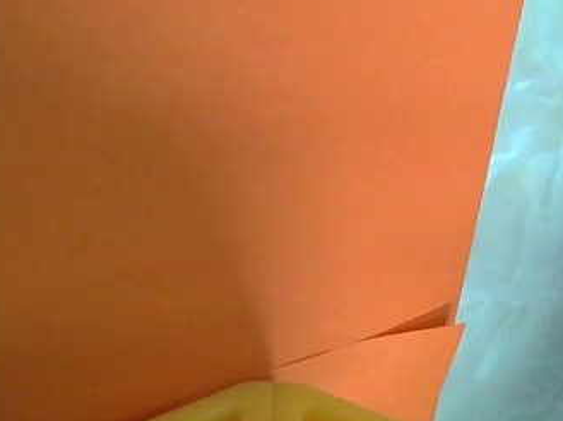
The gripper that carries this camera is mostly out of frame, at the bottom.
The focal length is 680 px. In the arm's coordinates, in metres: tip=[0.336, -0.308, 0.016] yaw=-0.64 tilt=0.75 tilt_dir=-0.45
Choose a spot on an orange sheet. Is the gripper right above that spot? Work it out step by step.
Orange sheet: at (151, 28)
Spot straight below the gripper: (270, 413)
Gap right in the image ~ -0.016 m
Gap up in the image ~ 0.054 m
Image right, in the arm's axes = (cos(yaw), sin(yaw)) = (cos(-0.64), sin(-0.64)) = (0.802, -0.597)
Image up, in the arm's axes = (-sin(yaw), cos(yaw)) = (0.597, 0.802)
Move = gap right * image right + gap up * image up = -0.016 * (0.802, -0.597) + 0.054 * (0.597, 0.802) = (0.019, 0.053) m
Goal = tip + move = (0.336, -0.308) + (0.019, 0.053) = (0.355, -0.255) m
Length of the move = sqrt(0.019**2 + 0.053**2) = 0.056 m
Lined up (within 0.02 m)? 0.056 >= 0.02, so no
